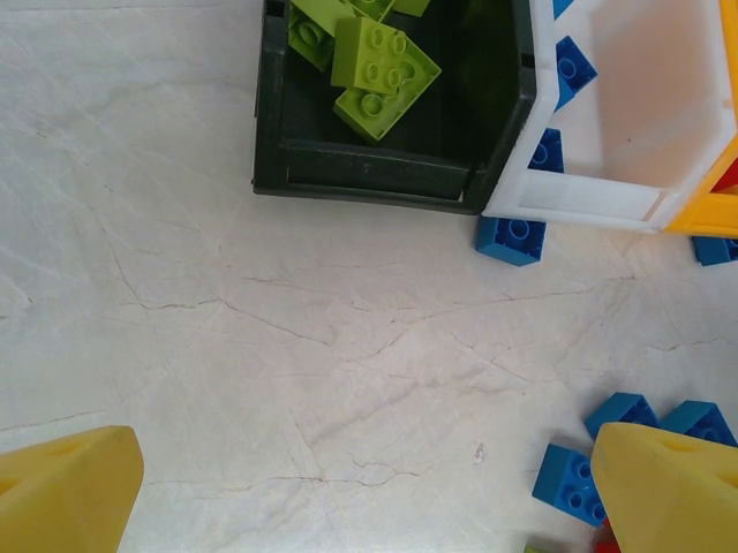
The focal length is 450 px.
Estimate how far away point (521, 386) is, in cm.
26.4
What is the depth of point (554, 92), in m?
0.203
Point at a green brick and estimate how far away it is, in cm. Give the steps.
Pixel: (370, 48)
Edge pixels: (363, 89), (374, 22)
Span in pixels = √((374 − 363)² + (89 − 22)²) = 68 px
True span ≈ 3.1 cm
Distance from the camera = focal length × true span ÷ span in pixels = 450 × 3.1 ÷ 68 = 20.5 cm
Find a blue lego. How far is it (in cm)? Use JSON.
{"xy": [565, 483], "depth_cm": 24.1}
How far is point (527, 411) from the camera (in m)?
0.262
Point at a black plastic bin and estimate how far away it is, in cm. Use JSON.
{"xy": [411, 167], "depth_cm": 21.9}
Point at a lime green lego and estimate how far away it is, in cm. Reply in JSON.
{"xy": [370, 114], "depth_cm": 24.7}
